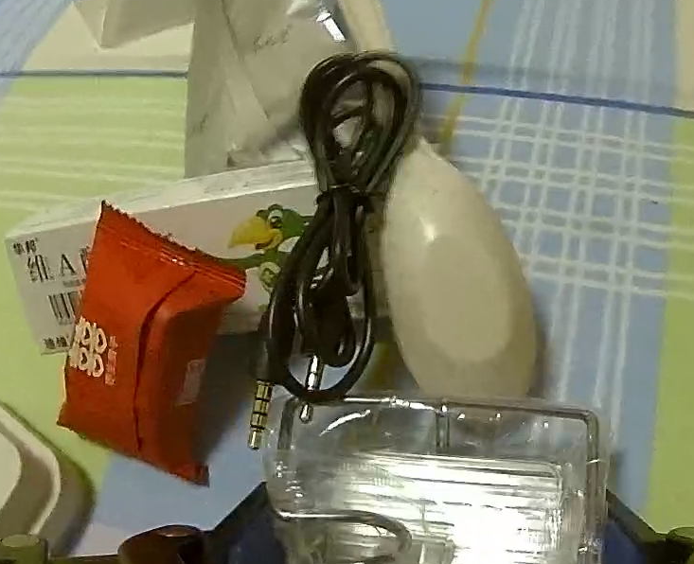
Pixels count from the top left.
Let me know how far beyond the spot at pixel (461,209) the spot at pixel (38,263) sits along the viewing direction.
approximately 29 millimeters
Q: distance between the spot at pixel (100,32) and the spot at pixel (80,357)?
approximately 184 millimeters
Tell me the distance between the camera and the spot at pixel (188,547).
approximately 98 millimeters
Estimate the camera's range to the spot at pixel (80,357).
approximately 176 millimeters
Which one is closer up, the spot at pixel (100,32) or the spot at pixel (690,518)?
the spot at pixel (690,518)
